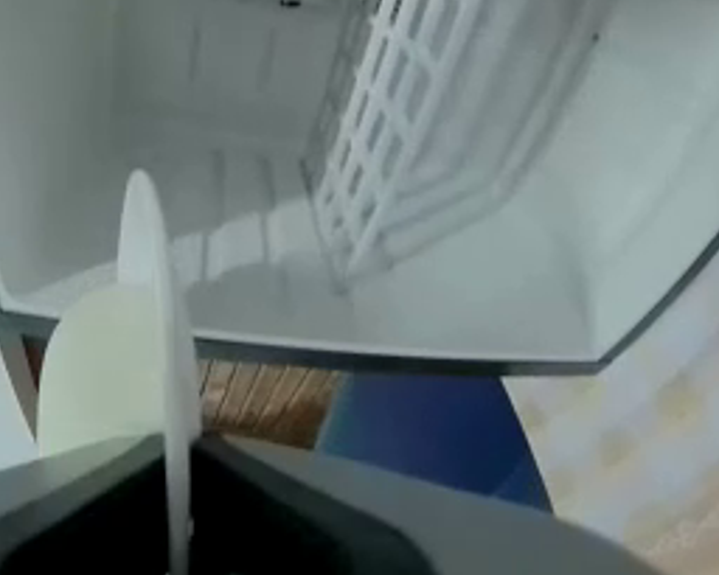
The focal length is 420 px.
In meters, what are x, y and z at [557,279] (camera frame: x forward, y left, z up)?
(0.366, -0.162, 0.004)

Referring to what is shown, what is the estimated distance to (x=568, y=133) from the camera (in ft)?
1.215

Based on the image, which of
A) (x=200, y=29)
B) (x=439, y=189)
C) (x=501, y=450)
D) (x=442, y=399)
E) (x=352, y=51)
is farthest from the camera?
(x=501, y=450)

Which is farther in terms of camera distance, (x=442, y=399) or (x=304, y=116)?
(x=442, y=399)

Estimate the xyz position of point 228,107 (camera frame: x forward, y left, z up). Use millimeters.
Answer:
(320, 99, 148)

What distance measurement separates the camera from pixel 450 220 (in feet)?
1.219

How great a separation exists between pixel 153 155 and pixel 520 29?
1.052 feet

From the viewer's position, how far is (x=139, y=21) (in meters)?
0.245

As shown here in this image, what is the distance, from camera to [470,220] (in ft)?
1.263

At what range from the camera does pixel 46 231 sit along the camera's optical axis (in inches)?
7.27

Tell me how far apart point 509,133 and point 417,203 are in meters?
0.124

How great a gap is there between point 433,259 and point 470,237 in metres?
0.056

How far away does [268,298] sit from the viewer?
0.244 metres

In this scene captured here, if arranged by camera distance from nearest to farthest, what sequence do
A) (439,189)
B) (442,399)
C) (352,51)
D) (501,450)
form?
1. (352,51)
2. (439,189)
3. (442,399)
4. (501,450)

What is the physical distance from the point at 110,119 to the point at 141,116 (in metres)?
0.027

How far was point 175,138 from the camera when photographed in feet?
1.018

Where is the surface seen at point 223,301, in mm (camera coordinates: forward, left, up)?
(228, 73, -9)

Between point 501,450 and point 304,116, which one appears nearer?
point 304,116

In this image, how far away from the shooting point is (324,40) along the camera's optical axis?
300 millimetres

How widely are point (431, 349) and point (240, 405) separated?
3.143 ft

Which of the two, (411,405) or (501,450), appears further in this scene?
(501,450)

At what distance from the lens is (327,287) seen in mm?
268

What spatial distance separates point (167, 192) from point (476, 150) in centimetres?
29.2
